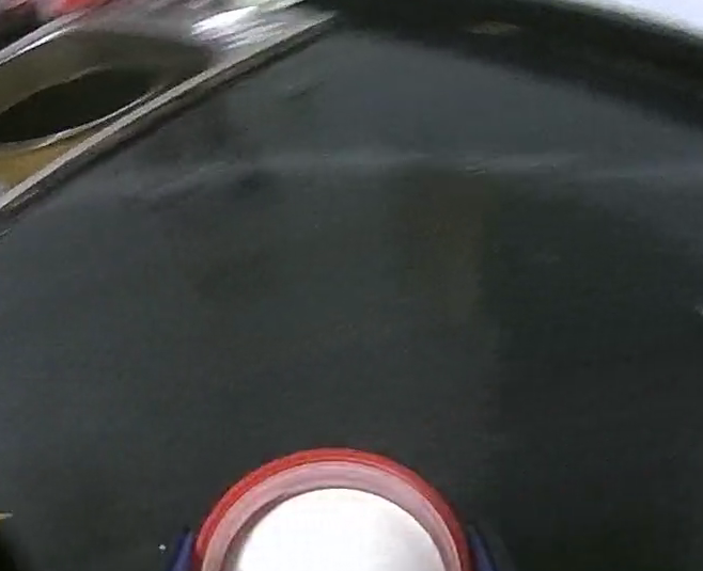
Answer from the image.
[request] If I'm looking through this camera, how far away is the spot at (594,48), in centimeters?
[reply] 48.4 centimeters
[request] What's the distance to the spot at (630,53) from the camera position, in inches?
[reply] 18.2 inches
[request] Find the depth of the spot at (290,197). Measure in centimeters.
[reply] 38.0 centimeters
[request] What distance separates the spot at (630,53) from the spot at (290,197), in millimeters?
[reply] 300 millimeters
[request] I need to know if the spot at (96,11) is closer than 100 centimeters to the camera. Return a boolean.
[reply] true
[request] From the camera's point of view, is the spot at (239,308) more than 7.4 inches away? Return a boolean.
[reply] true
